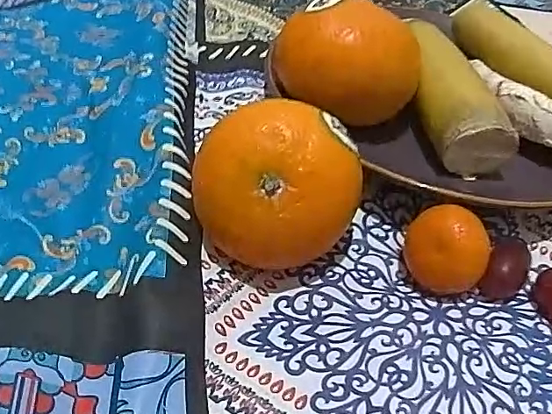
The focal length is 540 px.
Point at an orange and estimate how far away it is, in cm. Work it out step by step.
Position in the image: (276, 180)
Edges: (192, 183), (362, 183)
Apparent span = 362 - 192 = 170 px
Real span ≈ 6.0 cm
Distance = focal length · real span / apparent span = 540 · 6.0 / 170 = 19.1 cm
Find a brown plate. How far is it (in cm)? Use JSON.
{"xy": [539, 176], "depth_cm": 23.7}
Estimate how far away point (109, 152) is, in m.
0.232
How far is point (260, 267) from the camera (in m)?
0.198
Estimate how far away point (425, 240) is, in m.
0.196
